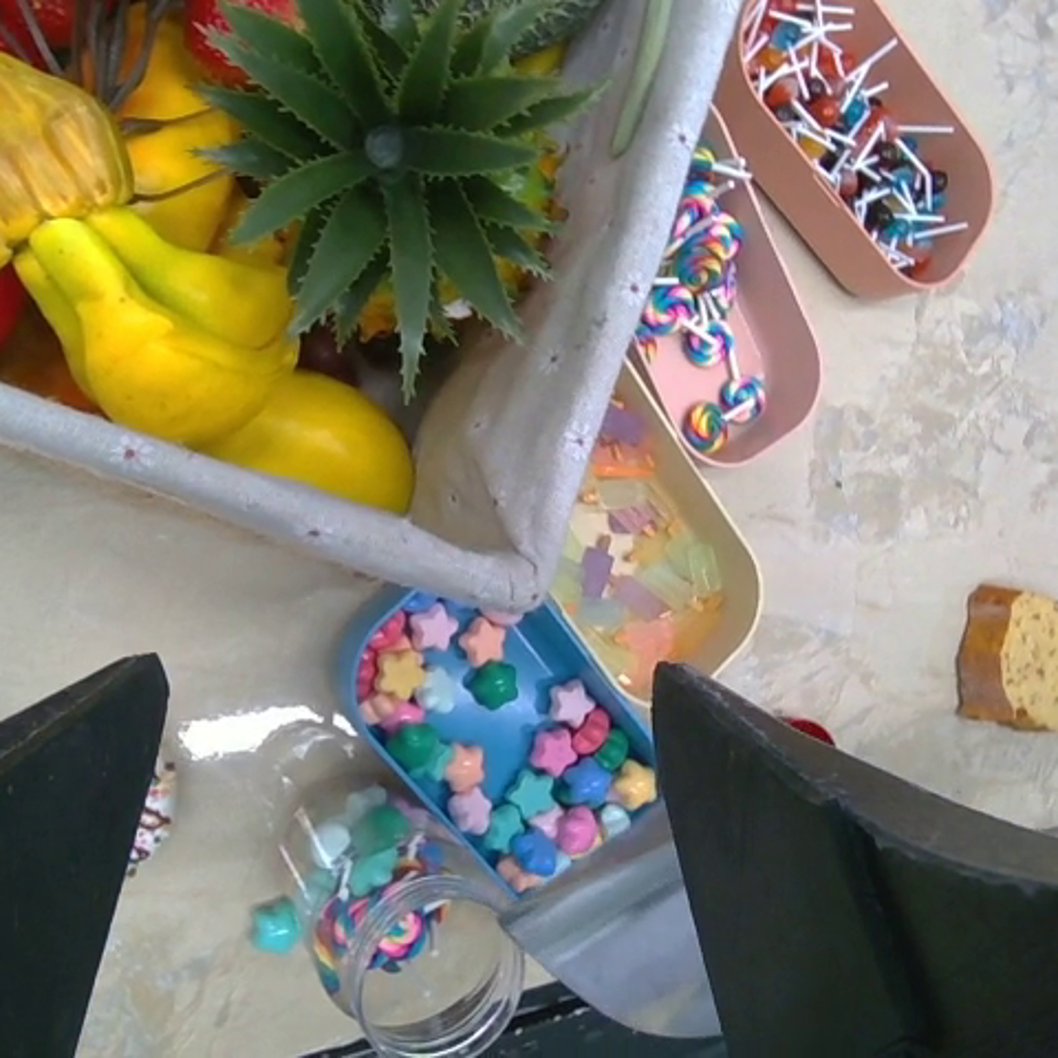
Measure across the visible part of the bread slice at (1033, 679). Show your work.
Real size ≈ 8.5 cm
Edge pixels: (1024, 729), (1050, 597)
Apparent size = sqrt((1050 - 1024)^2 + (729 - 597)^2) = 135 px
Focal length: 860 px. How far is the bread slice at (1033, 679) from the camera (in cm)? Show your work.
Distance = focal length * real size / apparent size = 860 * 8.5 / 135 = 54.1 cm
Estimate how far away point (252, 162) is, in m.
0.213
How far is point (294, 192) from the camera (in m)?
0.186
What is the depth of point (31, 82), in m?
0.202
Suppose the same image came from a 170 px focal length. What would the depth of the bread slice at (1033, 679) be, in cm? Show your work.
Distance = focal length * real size / apparent size = 170 * 8.5 / 135 = 10.7 cm
